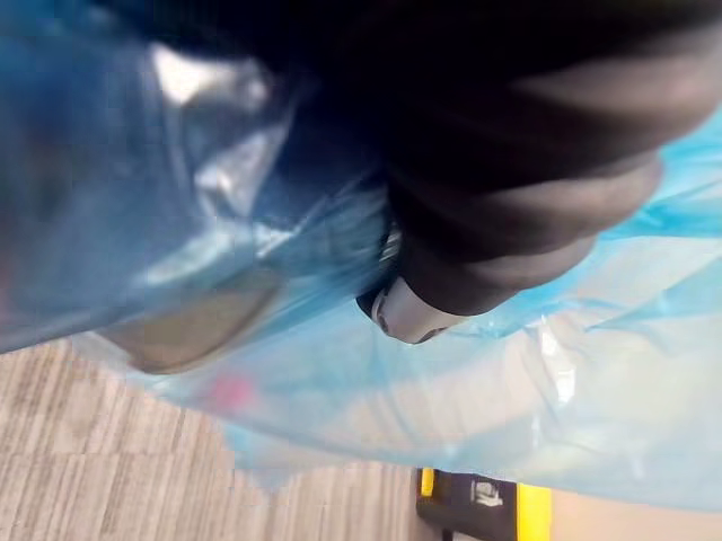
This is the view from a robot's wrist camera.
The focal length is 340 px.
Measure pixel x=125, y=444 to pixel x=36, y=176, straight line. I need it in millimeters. 629 mm
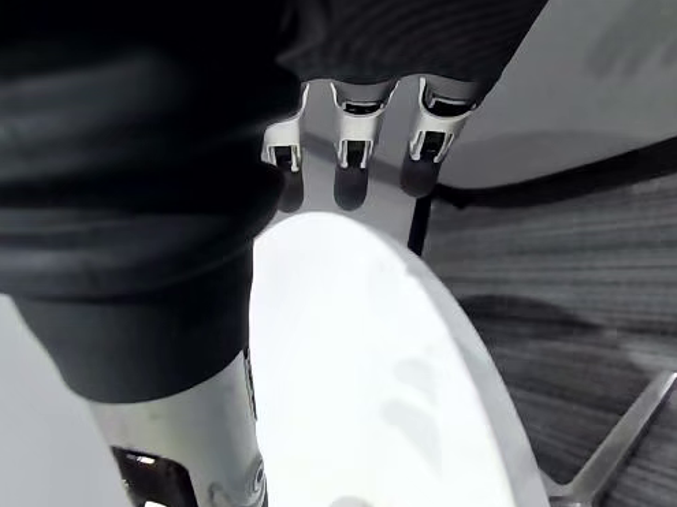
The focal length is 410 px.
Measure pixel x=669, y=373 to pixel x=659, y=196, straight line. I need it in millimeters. 265 mm
